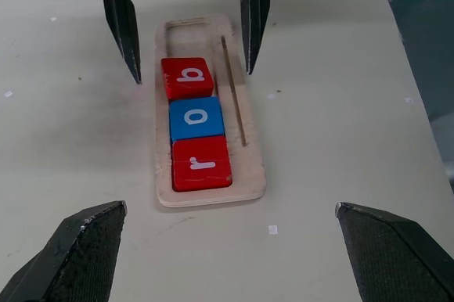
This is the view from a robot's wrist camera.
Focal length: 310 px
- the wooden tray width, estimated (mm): 59
